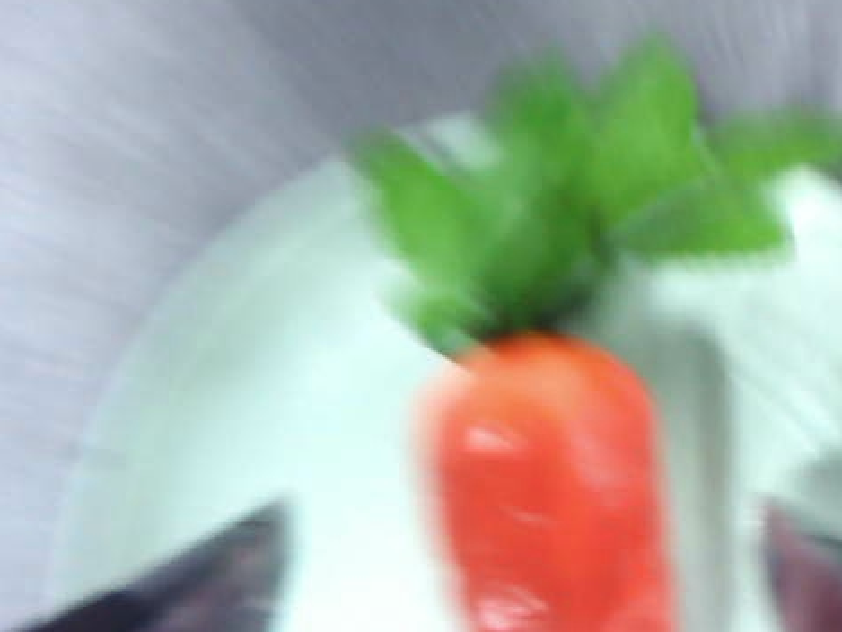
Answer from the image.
fingertip-to-carrot at pixel [607, 175] distance	5.8 centimeters
the plate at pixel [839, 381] forward distance from tips along the tool axis	2.4 centimeters
fingertip line-up move for the plate	Right 5.8 centimeters / up 1.4 centimeters
